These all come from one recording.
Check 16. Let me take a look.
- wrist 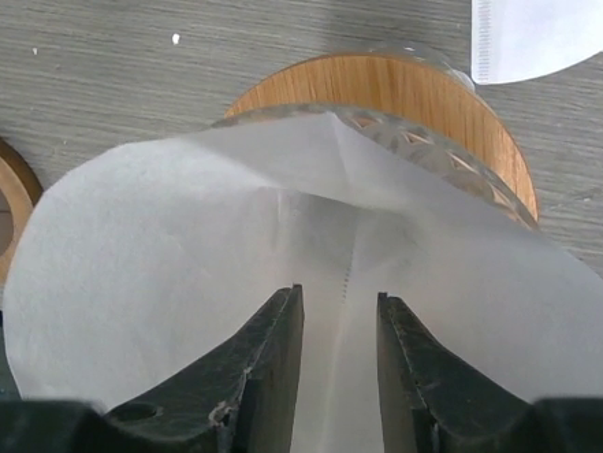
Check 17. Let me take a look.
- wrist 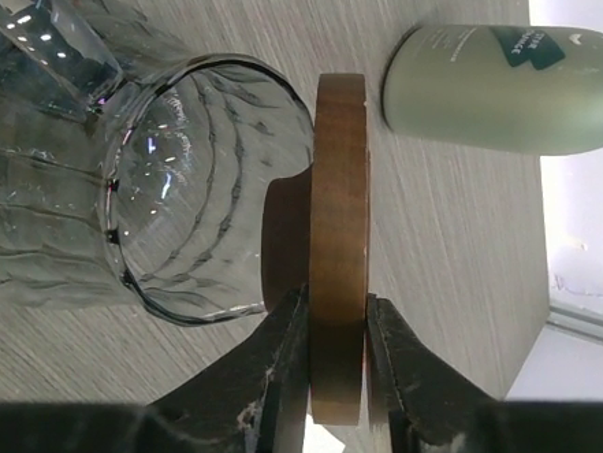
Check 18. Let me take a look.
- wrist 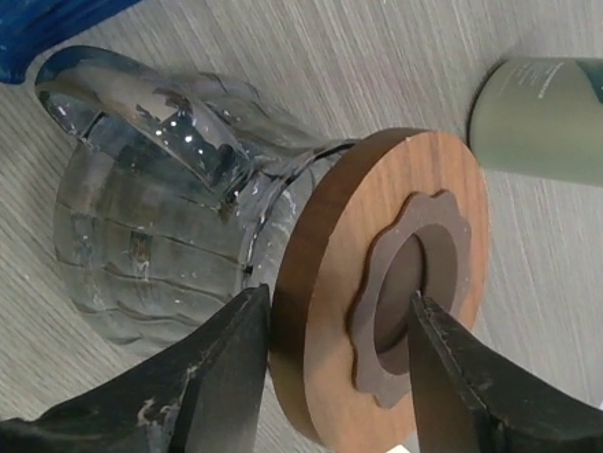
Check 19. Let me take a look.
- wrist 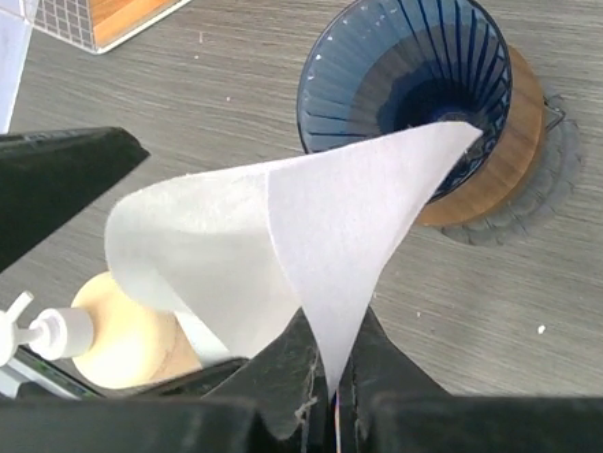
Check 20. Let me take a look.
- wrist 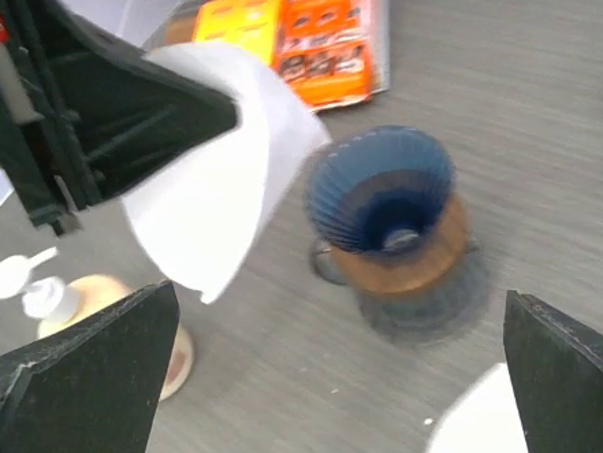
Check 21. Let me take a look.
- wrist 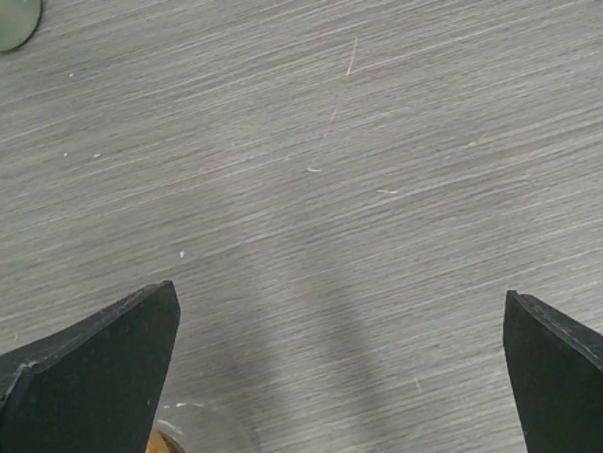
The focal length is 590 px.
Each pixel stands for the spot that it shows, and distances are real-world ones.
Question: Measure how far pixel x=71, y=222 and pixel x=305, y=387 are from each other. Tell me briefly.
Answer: Approximately 18.3 cm.

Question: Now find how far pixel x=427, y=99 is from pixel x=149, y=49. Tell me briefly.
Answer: Just about 19.1 cm.

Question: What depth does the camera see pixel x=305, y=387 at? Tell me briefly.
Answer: It's about 33.7 cm away.

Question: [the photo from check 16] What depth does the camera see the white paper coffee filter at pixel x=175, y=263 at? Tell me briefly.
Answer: 11.9 cm, roughly.

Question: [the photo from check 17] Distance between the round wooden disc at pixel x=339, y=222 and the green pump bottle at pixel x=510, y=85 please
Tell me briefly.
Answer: 22.8 cm

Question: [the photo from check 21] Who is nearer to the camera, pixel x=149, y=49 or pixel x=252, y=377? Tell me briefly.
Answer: That would be pixel x=252, y=377.

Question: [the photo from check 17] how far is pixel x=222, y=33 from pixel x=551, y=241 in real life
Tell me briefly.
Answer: 56.5 cm

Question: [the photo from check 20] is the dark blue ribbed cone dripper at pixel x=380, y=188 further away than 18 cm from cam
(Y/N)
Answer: Y.

